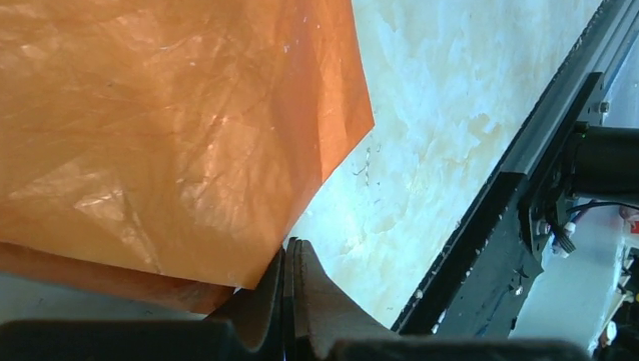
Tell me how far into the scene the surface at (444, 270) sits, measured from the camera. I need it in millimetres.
289 millimetres.
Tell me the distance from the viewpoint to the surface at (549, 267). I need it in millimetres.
430 millimetres.
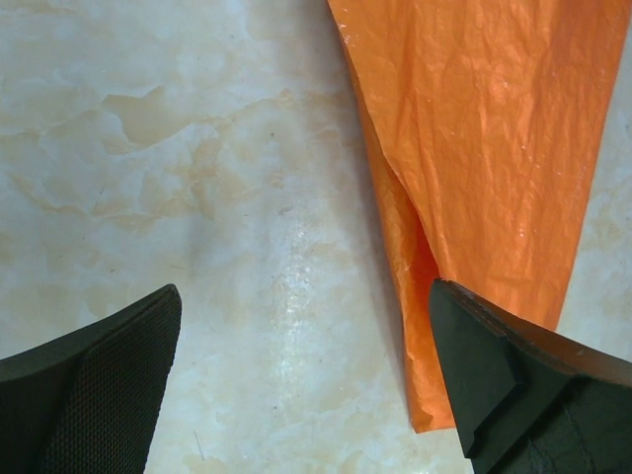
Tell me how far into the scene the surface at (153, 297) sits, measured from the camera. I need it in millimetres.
129 millimetres.
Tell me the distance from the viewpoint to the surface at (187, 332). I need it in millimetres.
238 millimetres.
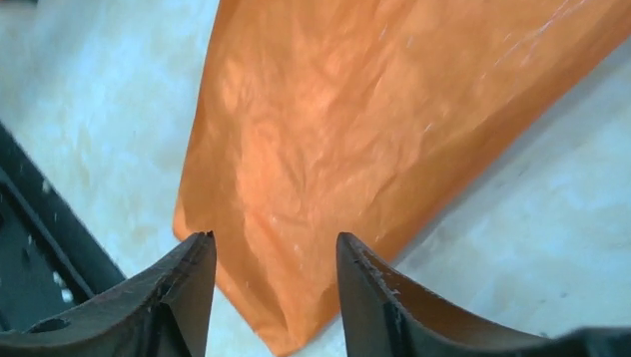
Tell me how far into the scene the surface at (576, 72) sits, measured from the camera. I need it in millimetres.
178 millimetres.
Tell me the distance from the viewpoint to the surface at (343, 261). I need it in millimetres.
131 millimetres.
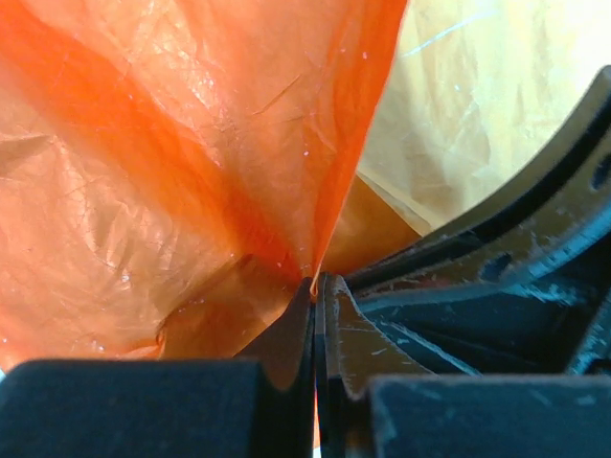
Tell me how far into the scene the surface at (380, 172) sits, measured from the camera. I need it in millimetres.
182 millimetres.
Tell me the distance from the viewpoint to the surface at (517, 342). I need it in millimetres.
123 millimetres.
